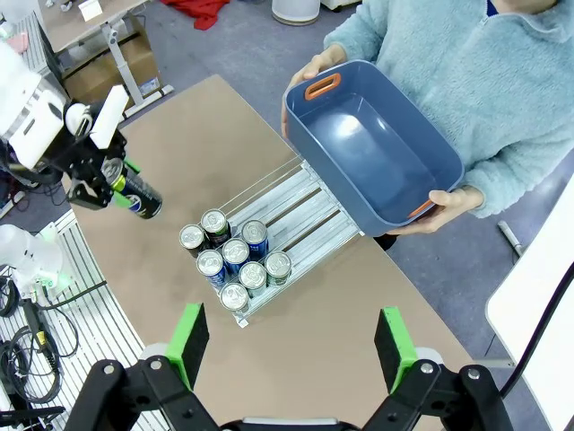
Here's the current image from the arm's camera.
Input: If I'm looking through this camera, how far away is the bin seen at (372, 148)? No need to be exact.
Output: roughly 25 inches
Input: Estimate the distance that separates the bin seen at (372, 148) and pixel (97, 309). No need to be exact.
Output: roughly 33 inches
Input: Please report the distance between the lens and the dispenser seen at (300, 208). No need to be exact.
Output: roughly 31 inches
Input: Can you see whether pixel (112, 67) or pixel (236, 56) is farther from the camera?
Output: pixel (236, 56)
Input: Quick one: depth of pixel (151, 70)? No need to be exact.
Output: roughly 70 inches
Input: Pixel (99, 88): more than 31 inches from the lens or not? Yes or no?
Output: yes
Input: How far back from the lens is pixel (97, 309)? No need to be exact.
Output: roughly 32 inches
